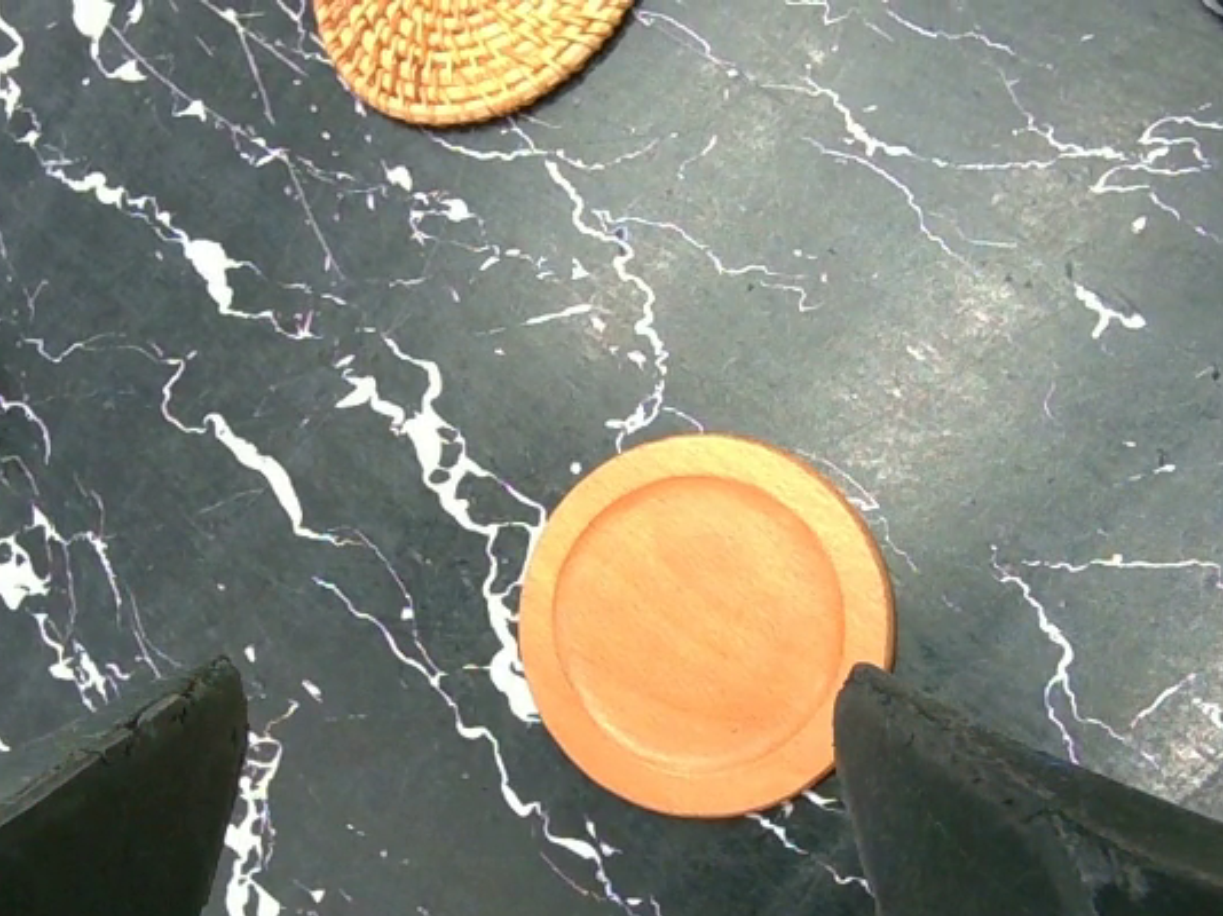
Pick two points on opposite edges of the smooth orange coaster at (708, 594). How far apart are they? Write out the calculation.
Real span ~ 8.8 cm
Edges: (609, 786), (794, 459)
Span in the image = sqrt((794 - 609)**2 + (786 - 459)**2) = 376 px
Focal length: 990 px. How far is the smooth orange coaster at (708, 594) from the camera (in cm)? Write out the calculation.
Distance from the camera = focal length * real span / span in the image = 990 * 8.8 / 376 = 23.2 cm
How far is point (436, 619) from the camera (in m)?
0.267
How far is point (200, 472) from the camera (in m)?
0.300
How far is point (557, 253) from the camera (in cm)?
26.1
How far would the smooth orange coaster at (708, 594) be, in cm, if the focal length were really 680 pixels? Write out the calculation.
Distance from the camera = focal length * real span / span in the image = 680 * 8.8 / 376 = 15.9 cm
